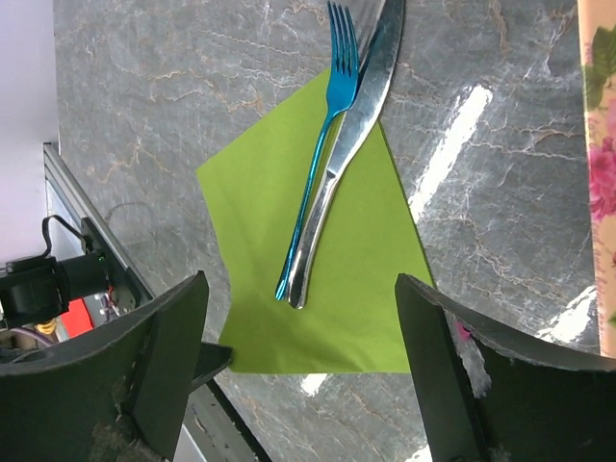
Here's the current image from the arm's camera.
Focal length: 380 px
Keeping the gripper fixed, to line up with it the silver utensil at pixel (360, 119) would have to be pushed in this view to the left.
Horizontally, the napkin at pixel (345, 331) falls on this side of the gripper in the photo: right
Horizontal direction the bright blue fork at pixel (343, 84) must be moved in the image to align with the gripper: left.
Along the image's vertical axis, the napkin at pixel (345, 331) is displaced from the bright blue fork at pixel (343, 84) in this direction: down.
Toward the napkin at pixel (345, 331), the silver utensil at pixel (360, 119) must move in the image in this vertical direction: down.
